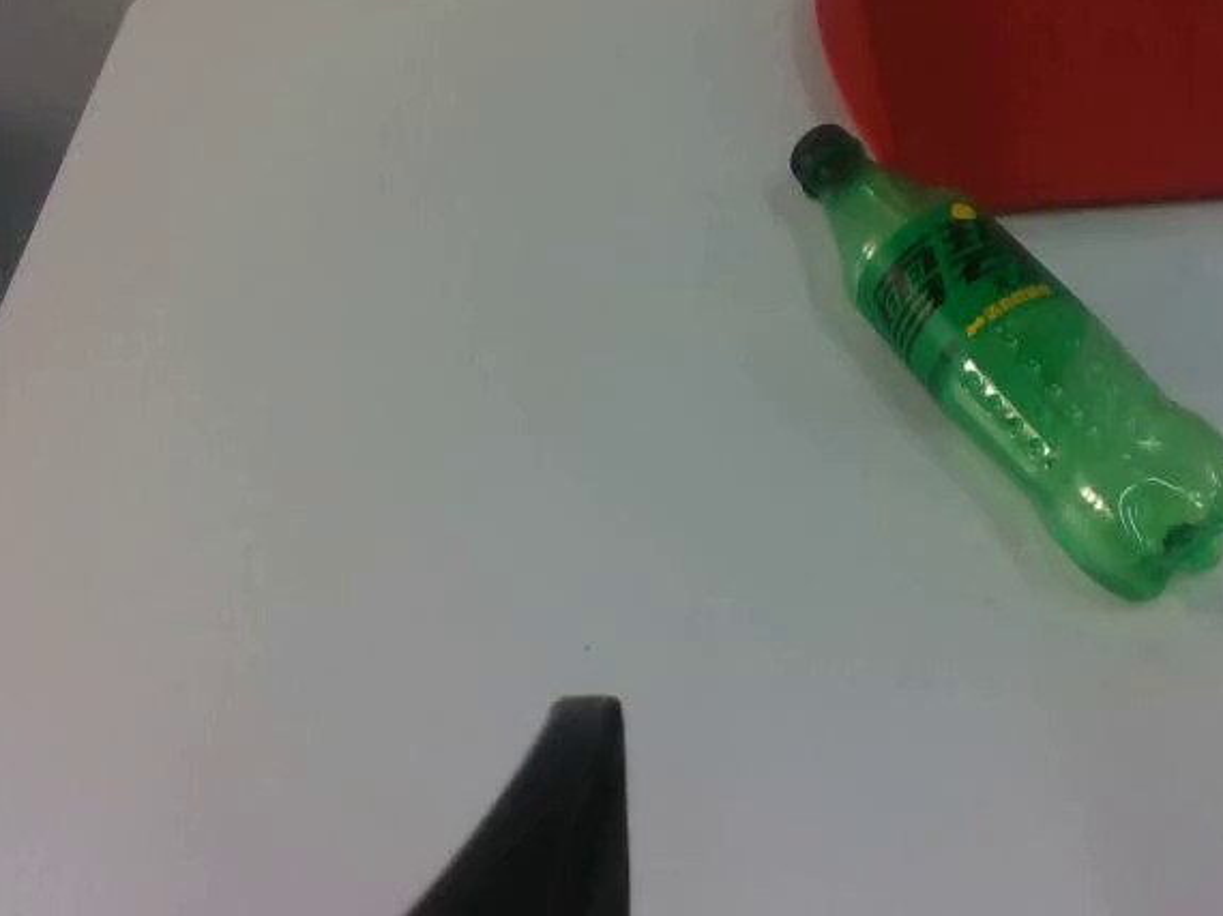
<question>Actual length of the green bottle, please.
(a) 12.4 cm
(b) 23.7 cm</question>
<answer>b</answer>
<question>Teleop here, how wide is the green bottle so I can set the jaws?
(a) 6.0 cm
(b) 11.5 cm
(c) 22.2 cm</question>
<answer>a</answer>
